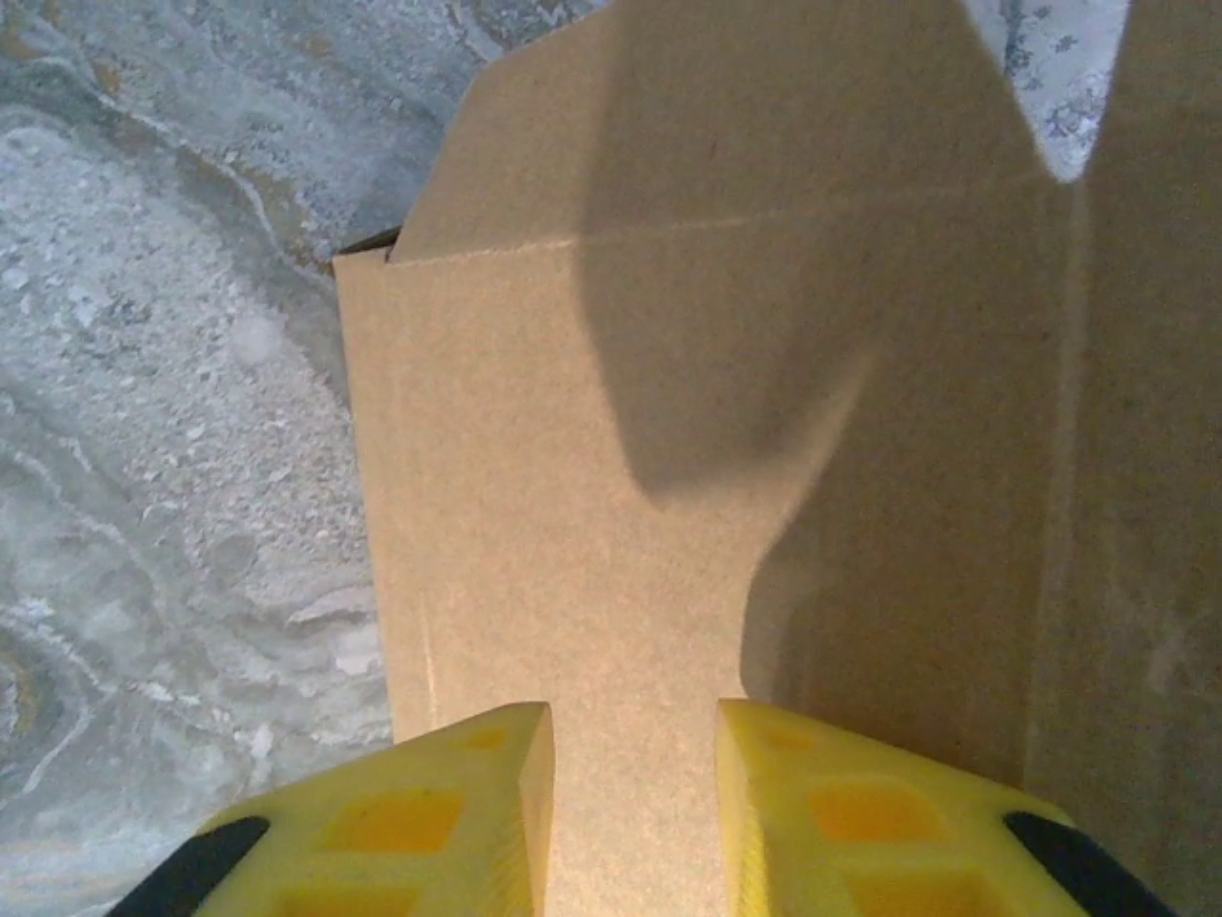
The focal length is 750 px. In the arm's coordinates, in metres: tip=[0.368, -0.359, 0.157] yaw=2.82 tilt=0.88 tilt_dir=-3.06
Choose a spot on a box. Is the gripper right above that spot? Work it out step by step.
Box: pixel (760, 386)
Where the gripper would land: (223, 551)
Gap right in the image ≈ 0.014 m
Gap up in the image ≈ 0.044 m
Image right, in the arm's axes = (cos(yaw), sin(yaw)) = (cos(2.82), sin(2.82)) = (-0.949, 0.316)
Image up, in the arm's axes = (-sin(yaw), cos(yaw)) = (-0.316, -0.949)
Move = gap right × image right + gap up × image up = 0.014 × (-0.949, 0.316) + 0.044 × (-0.316, -0.949) = (-0.027, -0.037) m
Goal = tip + move = (0.368, -0.359) + (-0.027, -0.037) = (0.341, -0.396) m
Distance to move = √((-0.027)² + (-0.037)²) = 0.046 m
Lined up (within 0.02 m)? 0.046 ≥ 0.02, so no
